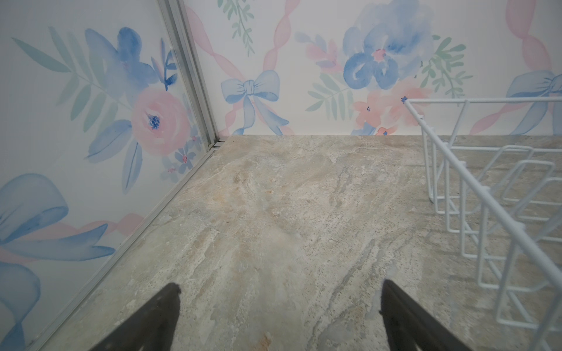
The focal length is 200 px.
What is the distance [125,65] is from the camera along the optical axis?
316 millimetres

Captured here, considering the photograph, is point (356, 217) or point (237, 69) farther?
point (237, 69)

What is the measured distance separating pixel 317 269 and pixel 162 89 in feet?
1.354

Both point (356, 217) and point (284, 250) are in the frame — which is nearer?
point (284, 250)

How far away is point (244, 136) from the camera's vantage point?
1.572 ft

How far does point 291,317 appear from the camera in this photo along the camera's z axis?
17.4 centimetres

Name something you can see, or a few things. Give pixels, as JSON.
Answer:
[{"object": "rack", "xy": [456, 170]}]

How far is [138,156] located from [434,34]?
0.554 metres

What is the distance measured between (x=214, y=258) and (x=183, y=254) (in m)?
0.042

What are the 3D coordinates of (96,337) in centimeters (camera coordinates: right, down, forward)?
(-16.3, 13.4, 17.8)

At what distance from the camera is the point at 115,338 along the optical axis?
64mm

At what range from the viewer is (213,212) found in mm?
287

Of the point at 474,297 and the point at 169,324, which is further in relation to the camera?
the point at 474,297

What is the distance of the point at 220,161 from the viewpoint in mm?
397

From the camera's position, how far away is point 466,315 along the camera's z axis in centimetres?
16.2

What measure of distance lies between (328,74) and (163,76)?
1.093 feet

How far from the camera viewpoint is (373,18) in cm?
34.7

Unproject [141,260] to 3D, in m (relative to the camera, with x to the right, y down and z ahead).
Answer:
(-0.162, 0.090, 0.236)
